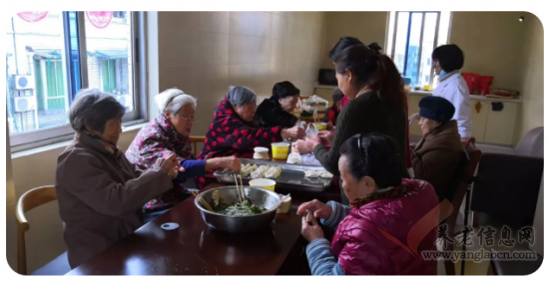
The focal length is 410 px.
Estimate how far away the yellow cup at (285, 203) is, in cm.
141.4
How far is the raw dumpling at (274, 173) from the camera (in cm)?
176.2
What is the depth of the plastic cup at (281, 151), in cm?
211.9
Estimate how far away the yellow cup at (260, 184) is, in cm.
155.4
